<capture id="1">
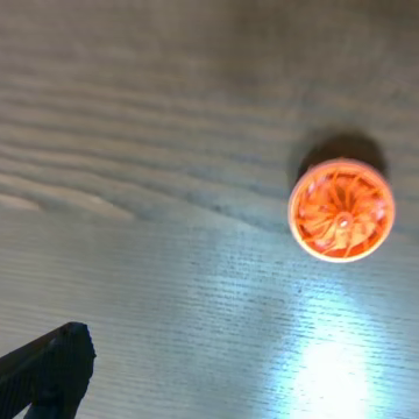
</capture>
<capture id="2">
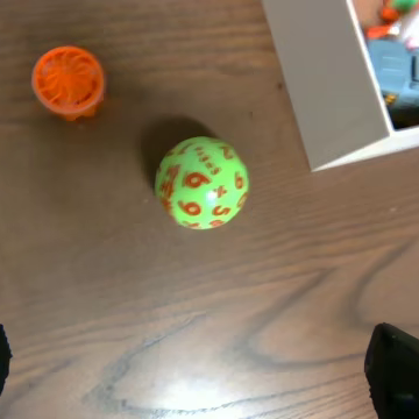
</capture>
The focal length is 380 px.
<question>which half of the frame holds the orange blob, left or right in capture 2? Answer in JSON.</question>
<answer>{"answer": "left"}</answer>
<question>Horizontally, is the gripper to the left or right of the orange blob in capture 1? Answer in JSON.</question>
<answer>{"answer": "left"}</answer>
